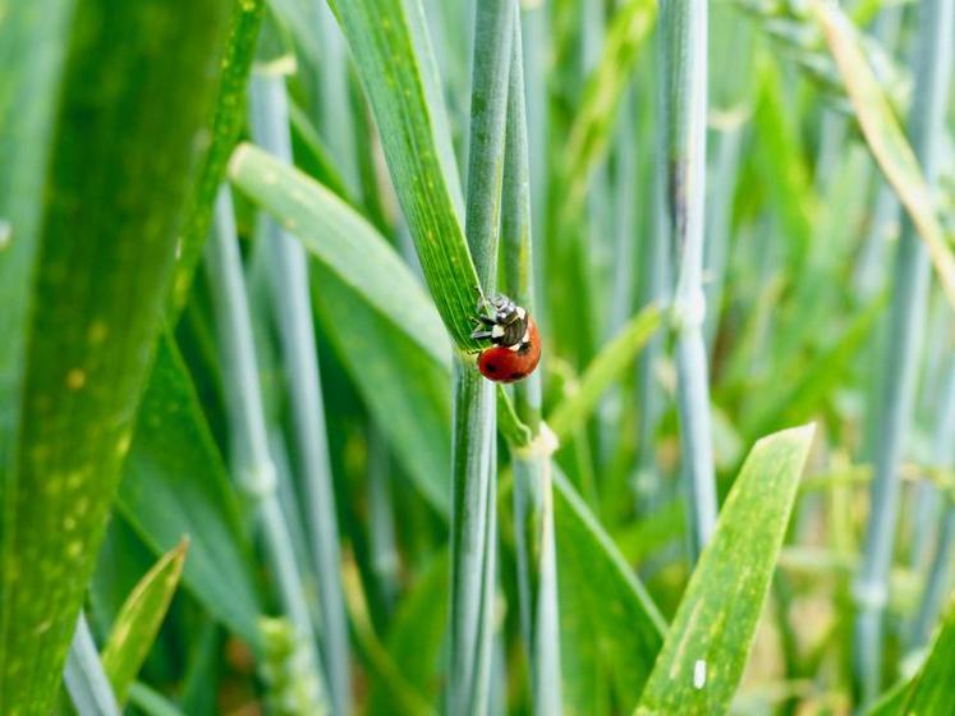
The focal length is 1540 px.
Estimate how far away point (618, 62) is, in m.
0.236
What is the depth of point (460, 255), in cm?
13.0
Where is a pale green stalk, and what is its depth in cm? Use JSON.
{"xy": [252, 421], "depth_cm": 19.1}
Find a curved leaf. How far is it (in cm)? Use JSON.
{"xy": [729, 583], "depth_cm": 15.4}
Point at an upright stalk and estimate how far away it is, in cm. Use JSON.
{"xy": [303, 395], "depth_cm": 19.9}
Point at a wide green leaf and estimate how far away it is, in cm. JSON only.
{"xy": [368, 313], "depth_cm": 20.3}
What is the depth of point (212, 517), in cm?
18.9
